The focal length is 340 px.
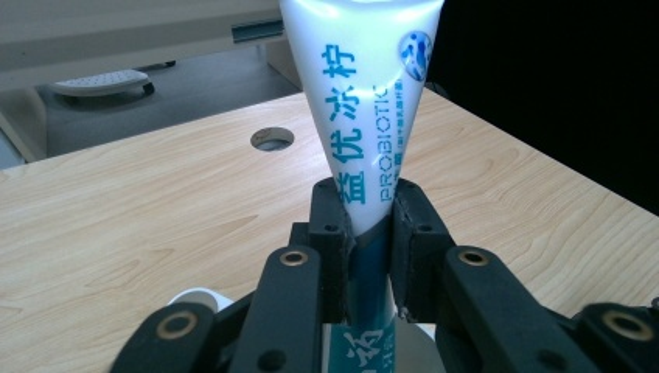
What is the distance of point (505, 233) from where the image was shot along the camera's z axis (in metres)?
0.285

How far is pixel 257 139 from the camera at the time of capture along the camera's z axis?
38.5cm

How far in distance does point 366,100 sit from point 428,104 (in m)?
0.404

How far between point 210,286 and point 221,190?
0.103m

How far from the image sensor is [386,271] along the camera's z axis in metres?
0.095

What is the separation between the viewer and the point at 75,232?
27.8 cm

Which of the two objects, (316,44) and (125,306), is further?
(125,306)

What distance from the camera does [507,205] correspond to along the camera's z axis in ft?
1.016

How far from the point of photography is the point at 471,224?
293 millimetres

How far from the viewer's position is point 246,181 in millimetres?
330

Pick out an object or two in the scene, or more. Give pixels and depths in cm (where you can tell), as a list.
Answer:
- white cup [198, 299]
- white toothpaste tube [361, 100]: 7.8 cm

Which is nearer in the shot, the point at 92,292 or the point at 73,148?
the point at 92,292

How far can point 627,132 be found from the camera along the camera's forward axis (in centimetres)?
89.7

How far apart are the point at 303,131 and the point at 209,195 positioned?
138 millimetres

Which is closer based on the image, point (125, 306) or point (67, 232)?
point (125, 306)

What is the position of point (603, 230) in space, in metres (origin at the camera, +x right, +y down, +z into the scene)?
(0.237, 0.038, 0.289)

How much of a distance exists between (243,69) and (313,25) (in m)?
2.007

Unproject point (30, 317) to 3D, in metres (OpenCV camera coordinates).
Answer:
(-0.200, 0.087, 0.224)
